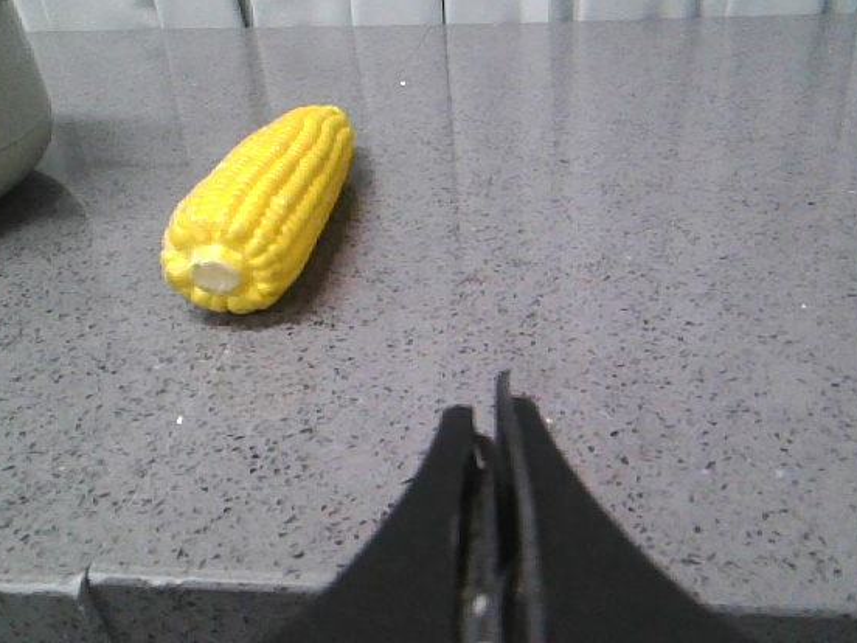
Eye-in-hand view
**how far till the fingertips are even with the corn
Report lengths in cm. Tell me briefly.**
To be level with the corn, the gripper must still advance 15.9cm.

**Say whether the corn is left of the gripper. (yes/no)**
Yes

